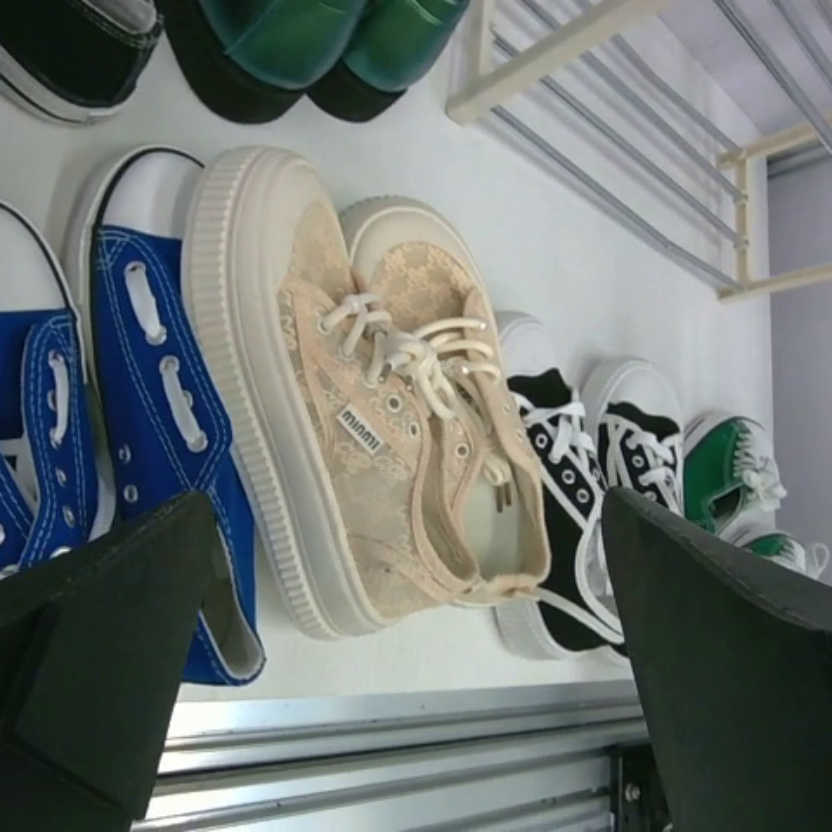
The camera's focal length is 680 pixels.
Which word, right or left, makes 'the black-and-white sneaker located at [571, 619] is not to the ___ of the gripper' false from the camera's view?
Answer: right
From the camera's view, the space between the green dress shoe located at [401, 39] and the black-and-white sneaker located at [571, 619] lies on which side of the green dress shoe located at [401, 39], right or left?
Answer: right
